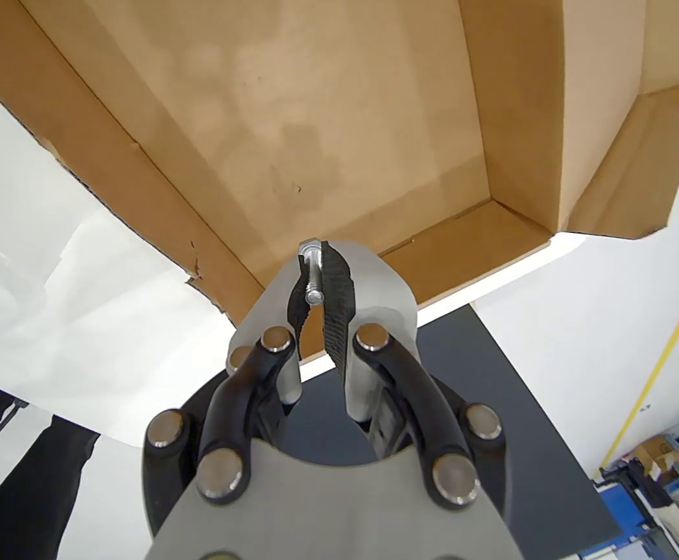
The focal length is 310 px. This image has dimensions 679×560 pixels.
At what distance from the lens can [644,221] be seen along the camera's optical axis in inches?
7.41

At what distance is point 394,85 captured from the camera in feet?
0.602

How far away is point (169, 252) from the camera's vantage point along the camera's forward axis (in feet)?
0.526

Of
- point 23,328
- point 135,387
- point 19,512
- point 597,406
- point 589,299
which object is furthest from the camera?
point 597,406

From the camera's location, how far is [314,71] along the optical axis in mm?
172

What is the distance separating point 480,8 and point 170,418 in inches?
8.72

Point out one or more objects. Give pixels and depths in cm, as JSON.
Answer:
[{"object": "small silver threaded bolt", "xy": [314, 280], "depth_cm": 12.5}]

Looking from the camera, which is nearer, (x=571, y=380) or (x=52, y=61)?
(x=52, y=61)

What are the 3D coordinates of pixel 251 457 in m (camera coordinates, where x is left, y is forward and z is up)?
(0.018, 0.063, -0.035)

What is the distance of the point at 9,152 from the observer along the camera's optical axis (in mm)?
167

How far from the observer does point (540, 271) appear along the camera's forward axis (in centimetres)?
142.3

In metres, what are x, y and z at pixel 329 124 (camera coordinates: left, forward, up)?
(0.008, 0.192, 0.098)

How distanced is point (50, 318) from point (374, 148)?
0.286 metres

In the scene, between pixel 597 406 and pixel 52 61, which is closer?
pixel 52 61

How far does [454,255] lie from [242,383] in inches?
7.61

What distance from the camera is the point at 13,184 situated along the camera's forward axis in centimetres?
17.8

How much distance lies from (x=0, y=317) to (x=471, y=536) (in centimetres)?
34.8

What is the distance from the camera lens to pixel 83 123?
0.462 feet
